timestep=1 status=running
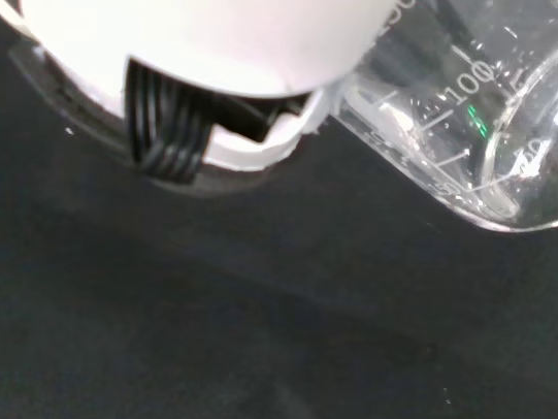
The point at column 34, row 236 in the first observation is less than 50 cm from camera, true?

yes

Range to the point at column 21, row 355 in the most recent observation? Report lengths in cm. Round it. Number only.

24

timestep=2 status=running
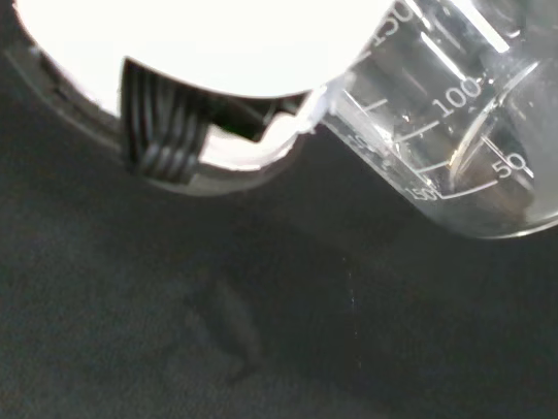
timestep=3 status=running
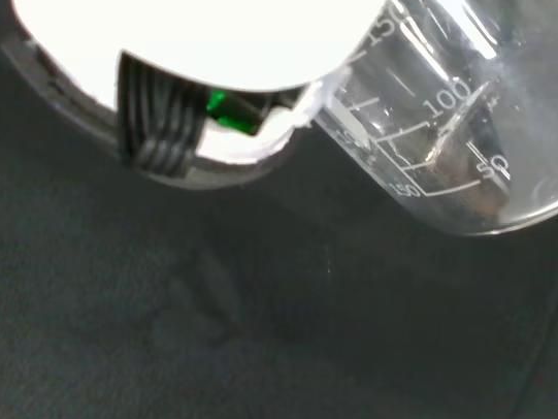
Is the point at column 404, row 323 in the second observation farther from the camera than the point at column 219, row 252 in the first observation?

yes

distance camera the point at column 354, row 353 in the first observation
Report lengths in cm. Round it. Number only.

24

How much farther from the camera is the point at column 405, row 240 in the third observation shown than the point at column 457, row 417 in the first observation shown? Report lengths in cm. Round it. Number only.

9

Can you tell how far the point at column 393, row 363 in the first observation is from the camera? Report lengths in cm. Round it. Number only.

24

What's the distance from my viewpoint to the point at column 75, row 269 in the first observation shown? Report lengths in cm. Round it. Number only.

25

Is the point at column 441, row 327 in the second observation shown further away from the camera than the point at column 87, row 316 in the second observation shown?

yes

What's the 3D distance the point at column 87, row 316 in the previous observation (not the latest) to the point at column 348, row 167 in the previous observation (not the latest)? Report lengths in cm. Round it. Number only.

13

